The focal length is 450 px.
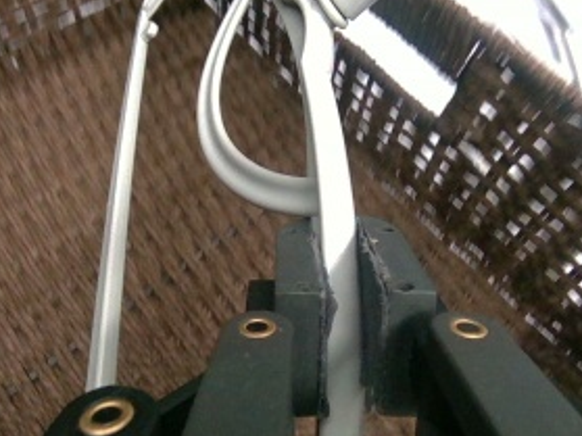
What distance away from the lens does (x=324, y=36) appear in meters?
0.126

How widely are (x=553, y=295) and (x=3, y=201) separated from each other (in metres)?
0.280

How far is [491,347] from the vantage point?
65 millimetres

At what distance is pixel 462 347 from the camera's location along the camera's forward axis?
6.5 cm

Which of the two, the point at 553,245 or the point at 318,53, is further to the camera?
the point at 553,245

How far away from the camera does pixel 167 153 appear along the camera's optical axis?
0.857ft

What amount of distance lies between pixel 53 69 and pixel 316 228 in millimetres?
252

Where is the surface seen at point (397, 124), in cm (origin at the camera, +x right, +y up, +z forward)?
(5.4, 4.8, 23.1)

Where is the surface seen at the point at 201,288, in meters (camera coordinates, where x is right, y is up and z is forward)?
(-0.045, -0.036, 0.228)

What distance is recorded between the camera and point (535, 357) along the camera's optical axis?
0.227m

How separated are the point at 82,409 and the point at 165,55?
0.270 meters

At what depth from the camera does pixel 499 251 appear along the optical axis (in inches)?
8.80

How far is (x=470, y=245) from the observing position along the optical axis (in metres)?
0.238

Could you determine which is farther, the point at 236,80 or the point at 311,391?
the point at 236,80

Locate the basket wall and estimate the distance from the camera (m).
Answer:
[541,197], 0.185 m

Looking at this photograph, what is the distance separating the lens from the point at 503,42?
6.40 inches

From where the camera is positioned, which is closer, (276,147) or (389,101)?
(389,101)

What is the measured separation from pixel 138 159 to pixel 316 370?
0.690ft
